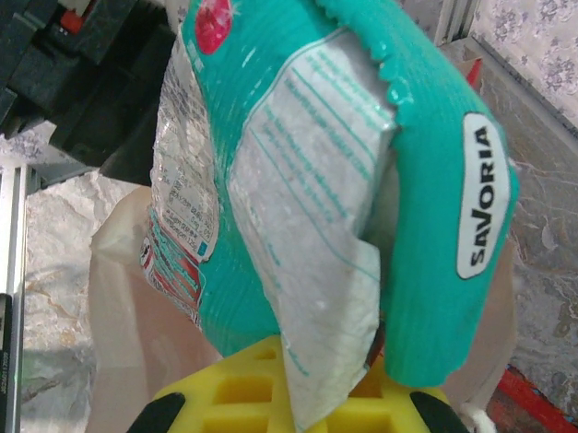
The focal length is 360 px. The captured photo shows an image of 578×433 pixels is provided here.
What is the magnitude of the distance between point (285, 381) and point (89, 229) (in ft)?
1.622

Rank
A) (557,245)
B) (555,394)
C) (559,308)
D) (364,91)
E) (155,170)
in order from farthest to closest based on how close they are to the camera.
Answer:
1. (557,245)
2. (559,308)
3. (555,394)
4. (155,170)
5. (364,91)

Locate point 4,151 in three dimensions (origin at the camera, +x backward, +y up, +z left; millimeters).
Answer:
(-532, 96, 422)

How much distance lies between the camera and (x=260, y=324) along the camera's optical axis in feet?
0.306

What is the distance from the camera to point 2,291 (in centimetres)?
45.5

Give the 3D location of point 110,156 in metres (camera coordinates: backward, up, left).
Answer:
(-0.143, 0.024, 0.071)

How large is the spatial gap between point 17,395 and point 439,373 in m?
0.487

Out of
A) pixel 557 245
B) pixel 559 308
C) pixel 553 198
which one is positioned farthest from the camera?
pixel 553 198

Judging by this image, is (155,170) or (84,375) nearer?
(155,170)

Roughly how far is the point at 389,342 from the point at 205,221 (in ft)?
0.188

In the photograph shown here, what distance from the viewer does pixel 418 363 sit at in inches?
2.38

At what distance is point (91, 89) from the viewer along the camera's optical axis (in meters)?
0.128

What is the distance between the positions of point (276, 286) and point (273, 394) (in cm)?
2.0

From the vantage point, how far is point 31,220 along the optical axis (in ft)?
1.656

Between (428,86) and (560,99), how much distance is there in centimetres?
55.4

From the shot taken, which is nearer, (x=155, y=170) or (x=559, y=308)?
(x=155, y=170)

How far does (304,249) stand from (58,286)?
1.621 feet

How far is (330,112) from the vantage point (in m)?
0.054

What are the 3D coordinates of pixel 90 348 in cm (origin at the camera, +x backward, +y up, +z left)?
(-40.4, -14.9, 22.3)

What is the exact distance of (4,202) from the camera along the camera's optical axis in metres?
0.530

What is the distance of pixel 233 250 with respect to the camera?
92mm

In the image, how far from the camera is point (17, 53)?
0.327ft
